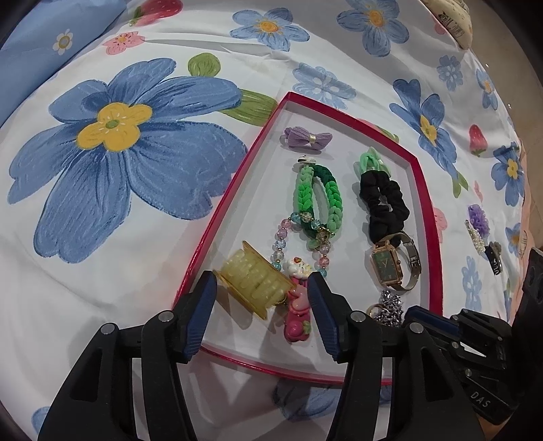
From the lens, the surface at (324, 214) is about 0.17 meters away.
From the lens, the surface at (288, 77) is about 0.27 meters away.
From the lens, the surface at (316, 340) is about 0.13 meters away.
